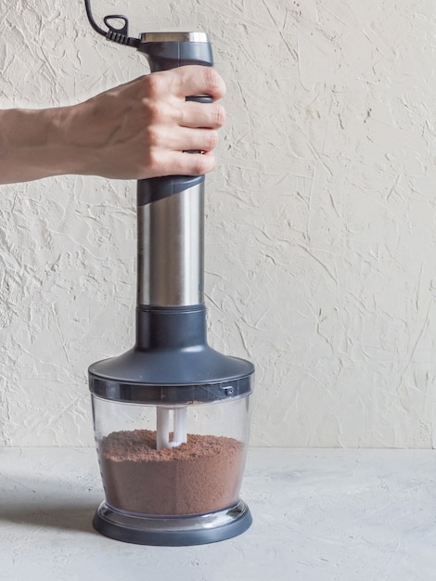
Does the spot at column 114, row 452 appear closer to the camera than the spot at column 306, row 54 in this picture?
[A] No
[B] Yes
B

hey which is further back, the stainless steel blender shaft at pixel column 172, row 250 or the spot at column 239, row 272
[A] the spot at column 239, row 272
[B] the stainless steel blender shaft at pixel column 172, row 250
A

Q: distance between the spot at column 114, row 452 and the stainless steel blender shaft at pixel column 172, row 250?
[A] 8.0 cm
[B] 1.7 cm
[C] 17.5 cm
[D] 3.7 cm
C

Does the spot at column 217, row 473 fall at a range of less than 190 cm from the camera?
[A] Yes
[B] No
A

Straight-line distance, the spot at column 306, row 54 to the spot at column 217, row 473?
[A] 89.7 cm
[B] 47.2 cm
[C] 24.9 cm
B

